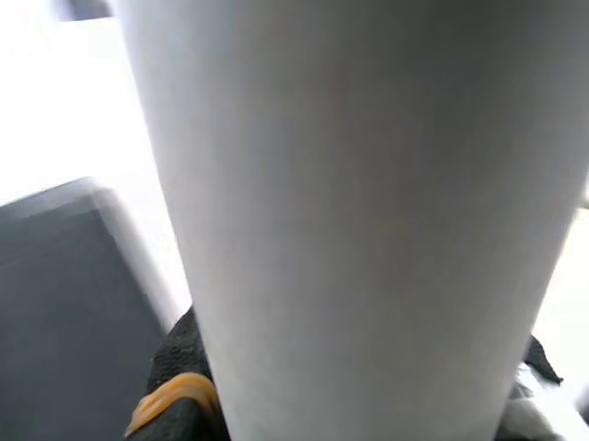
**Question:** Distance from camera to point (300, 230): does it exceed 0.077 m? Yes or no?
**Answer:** No.

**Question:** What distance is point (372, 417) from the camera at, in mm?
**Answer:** Depth: 61 mm.

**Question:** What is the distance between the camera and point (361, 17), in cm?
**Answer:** The camera is 3.8 cm from point (361, 17).

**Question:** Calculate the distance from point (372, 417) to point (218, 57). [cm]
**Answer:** Straight line: 5.8 cm.

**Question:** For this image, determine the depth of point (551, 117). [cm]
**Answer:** The depth is 4.3 cm.

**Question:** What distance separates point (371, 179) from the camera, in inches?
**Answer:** Estimated at 1.7 in.

